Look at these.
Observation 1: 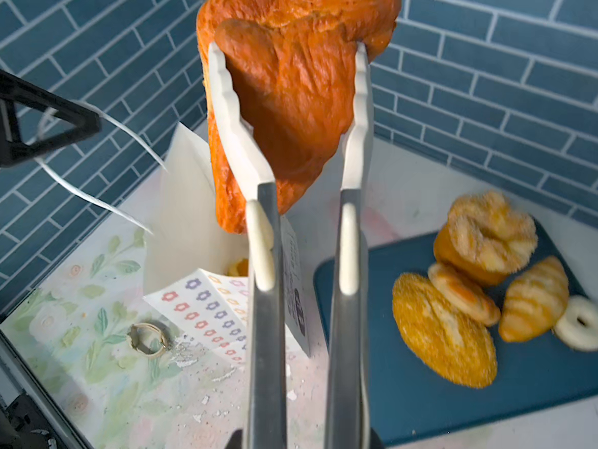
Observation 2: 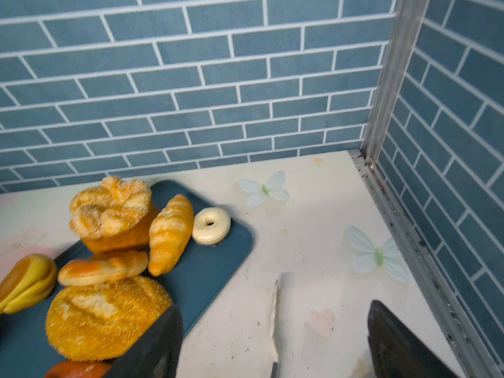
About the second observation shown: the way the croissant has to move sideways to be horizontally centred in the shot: right.
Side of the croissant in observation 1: right.
